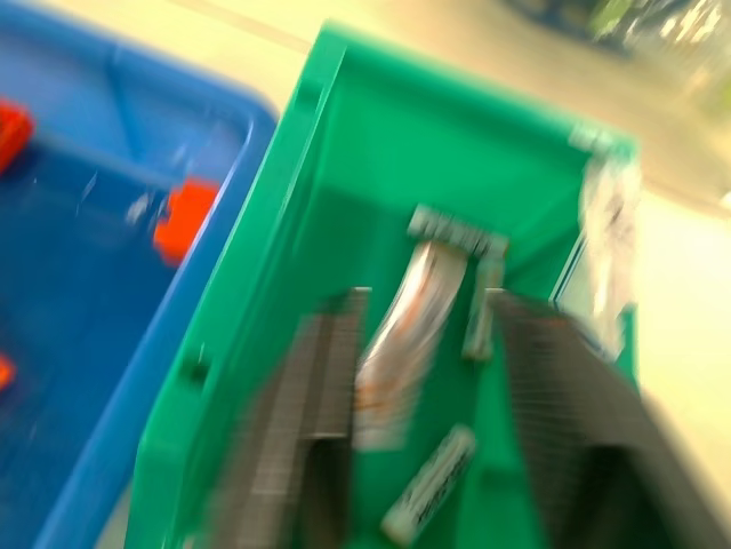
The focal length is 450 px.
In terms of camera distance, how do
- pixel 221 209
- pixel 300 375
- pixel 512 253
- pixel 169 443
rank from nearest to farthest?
pixel 300 375 < pixel 169 443 < pixel 221 209 < pixel 512 253

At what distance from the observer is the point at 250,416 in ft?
0.20

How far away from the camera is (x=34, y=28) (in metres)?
0.16

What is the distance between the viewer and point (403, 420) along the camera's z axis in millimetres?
177

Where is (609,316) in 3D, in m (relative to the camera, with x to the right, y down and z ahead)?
(0.074, 0.012, 0.132)

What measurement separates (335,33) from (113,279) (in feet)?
0.40

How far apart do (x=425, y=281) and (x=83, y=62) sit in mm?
157

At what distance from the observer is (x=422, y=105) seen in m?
0.16

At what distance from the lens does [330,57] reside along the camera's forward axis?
0.14 metres

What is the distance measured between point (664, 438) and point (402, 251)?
154mm

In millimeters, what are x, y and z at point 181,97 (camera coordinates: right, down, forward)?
(-64, -63, 160)

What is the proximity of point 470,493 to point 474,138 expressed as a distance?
5.25 inches

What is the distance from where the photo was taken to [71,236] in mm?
175

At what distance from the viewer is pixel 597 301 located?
135 mm

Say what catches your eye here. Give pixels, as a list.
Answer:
- battery (482, 311)

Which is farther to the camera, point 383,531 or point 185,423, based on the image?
point 383,531

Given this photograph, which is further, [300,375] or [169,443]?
[169,443]

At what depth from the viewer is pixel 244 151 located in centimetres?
15.1
